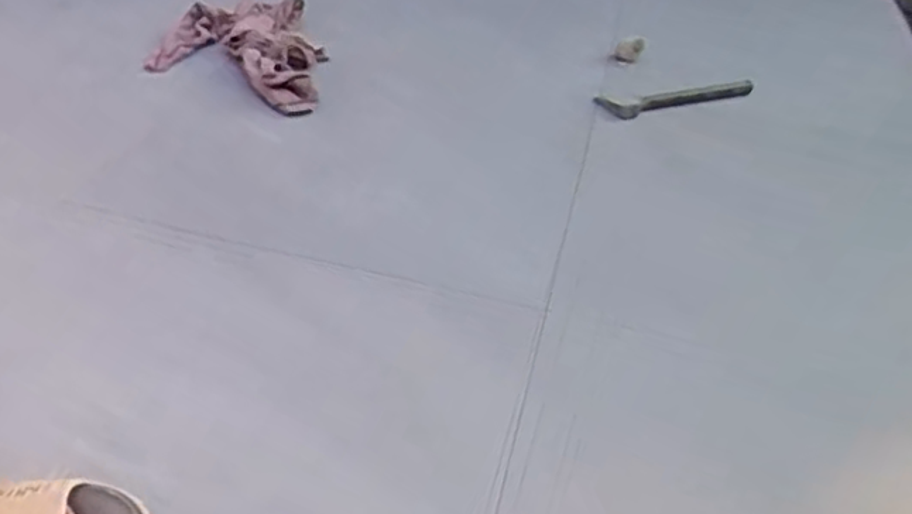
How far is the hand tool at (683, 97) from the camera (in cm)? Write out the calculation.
Opposite edges: (595, 104), (753, 87)
Real span across the line of sight ≈ 27.2 cm
Span in the image = √((753 - 595)² + (104 - 87)²) = 159 px
Focal length ≈ 820 px
Distance from the camera = focal length × real span / span in the image = 820 × 27.2 / 159 = 140.3 cm
